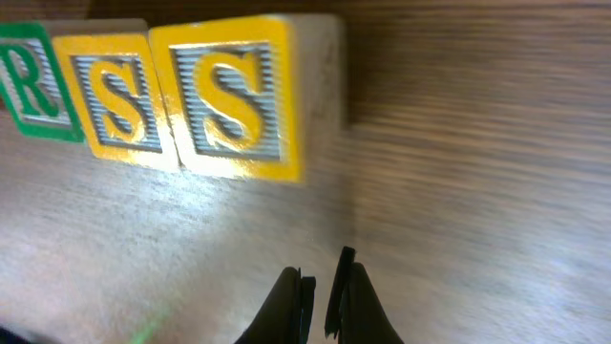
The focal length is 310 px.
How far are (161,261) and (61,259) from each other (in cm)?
9.6

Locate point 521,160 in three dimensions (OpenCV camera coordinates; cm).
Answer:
(5.4, -0.3, 7.5)

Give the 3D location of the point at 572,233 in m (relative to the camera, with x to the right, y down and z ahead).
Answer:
(0.069, 0.016, 0.078)

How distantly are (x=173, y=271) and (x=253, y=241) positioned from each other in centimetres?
6.0

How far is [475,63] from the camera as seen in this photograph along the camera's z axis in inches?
2.79

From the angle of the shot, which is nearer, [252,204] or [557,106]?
[557,106]

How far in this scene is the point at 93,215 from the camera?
6.35 inches

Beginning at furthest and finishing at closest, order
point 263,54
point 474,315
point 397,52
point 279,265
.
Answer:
1. point 279,265
2. point 474,315
3. point 397,52
4. point 263,54

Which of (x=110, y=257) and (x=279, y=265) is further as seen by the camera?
(x=110, y=257)

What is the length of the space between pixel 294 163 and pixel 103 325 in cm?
23.7

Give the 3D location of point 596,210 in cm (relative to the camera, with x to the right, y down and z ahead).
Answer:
(7.1, 1.0, 7.4)

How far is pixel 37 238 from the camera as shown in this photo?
199 mm

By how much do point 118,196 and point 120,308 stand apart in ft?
0.311

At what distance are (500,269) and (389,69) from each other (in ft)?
0.217

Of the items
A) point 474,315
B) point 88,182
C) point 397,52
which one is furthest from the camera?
point 88,182

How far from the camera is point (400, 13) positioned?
0.072 meters

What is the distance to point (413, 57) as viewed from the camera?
0.075 metres

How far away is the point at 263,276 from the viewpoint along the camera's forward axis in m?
0.130

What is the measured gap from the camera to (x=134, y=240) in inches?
6.18

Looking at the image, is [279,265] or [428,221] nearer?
[428,221]

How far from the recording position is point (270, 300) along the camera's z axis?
6.8 cm

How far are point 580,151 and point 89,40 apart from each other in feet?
0.376

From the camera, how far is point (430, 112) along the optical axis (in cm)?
7.9
